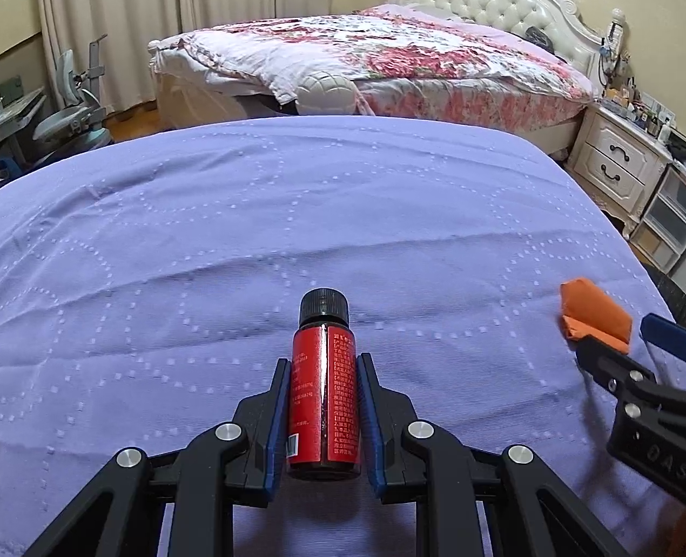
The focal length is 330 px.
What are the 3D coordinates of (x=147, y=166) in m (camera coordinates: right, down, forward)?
(-0.170, -0.100, 0.243)

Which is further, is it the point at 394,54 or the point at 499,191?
the point at 394,54

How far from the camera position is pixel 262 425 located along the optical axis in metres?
0.079

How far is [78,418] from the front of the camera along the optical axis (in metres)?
0.104

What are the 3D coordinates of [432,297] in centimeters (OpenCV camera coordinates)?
(4.6, 1.0, 16.5)

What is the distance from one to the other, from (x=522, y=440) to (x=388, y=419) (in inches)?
3.21

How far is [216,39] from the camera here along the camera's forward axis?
30.86 inches

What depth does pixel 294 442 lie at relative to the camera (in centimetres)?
8.6

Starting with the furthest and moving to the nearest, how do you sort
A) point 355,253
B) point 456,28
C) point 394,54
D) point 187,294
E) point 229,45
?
point 456,28, point 229,45, point 394,54, point 355,253, point 187,294

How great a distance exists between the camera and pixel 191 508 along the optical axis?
46mm

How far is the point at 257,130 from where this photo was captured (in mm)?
287

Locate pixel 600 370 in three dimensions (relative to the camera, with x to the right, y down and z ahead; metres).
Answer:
(0.119, 0.041, 0.114)

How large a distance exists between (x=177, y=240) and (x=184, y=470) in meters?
0.157

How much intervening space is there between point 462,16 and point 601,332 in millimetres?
2462

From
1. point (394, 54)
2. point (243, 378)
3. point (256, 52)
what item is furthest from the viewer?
point (394, 54)

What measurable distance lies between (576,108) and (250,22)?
1.670 m

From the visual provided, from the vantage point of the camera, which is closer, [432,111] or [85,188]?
[85,188]

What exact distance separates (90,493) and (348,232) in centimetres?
17.7

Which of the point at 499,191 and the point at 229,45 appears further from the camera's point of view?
the point at 229,45

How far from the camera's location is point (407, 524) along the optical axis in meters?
0.094

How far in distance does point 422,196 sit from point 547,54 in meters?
1.740

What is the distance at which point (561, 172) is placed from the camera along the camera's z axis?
286 millimetres

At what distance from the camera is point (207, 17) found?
1786 mm
